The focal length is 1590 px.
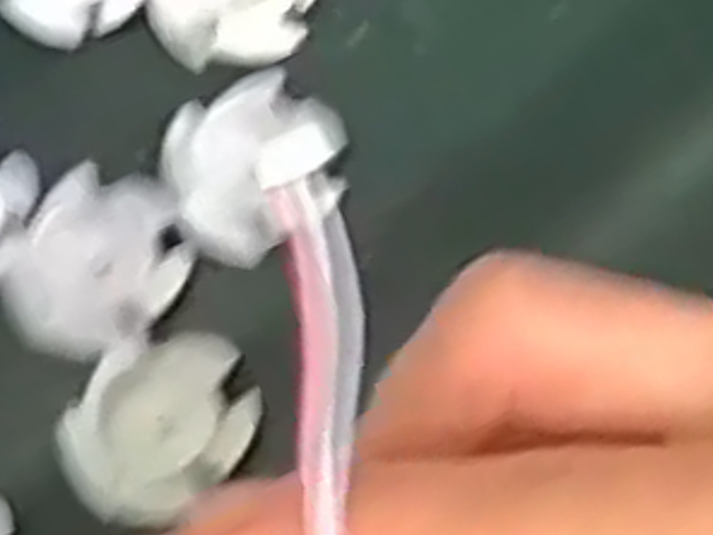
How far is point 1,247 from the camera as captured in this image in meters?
0.375

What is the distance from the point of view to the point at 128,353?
370 mm

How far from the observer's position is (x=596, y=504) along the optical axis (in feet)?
0.636

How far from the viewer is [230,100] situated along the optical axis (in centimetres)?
38.0

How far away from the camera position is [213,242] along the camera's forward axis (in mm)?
377

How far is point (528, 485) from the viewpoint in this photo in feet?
0.649

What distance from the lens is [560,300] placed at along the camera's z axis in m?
0.206

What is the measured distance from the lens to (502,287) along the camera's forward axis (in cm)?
20.7

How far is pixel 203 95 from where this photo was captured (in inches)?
15.21
